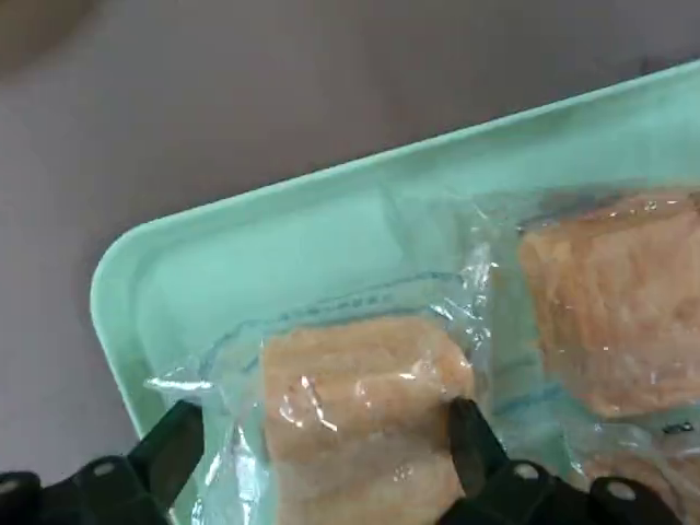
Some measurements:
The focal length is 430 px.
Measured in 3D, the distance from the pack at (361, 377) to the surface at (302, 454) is 31 millimetres.
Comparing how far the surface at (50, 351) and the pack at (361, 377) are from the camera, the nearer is the pack at (361, 377).
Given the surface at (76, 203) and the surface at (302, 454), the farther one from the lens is the surface at (76, 203).
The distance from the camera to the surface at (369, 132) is 174 millimetres.
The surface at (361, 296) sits 178 millimetres from the camera.
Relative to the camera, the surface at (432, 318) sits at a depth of 158 millimetres.
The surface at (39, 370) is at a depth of 181 millimetres.
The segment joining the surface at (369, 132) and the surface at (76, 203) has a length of 124 millimetres.
